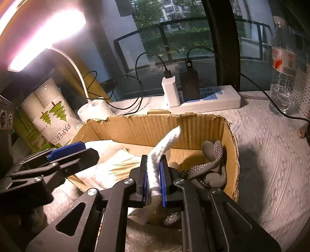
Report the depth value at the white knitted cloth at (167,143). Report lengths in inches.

4.8 in.

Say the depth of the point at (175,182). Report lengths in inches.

3.0 in.

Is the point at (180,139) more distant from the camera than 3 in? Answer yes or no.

Yes.

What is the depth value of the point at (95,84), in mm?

372 mm.

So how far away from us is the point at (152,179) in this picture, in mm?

87 mm.

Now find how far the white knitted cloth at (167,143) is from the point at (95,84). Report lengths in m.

0.373 m.

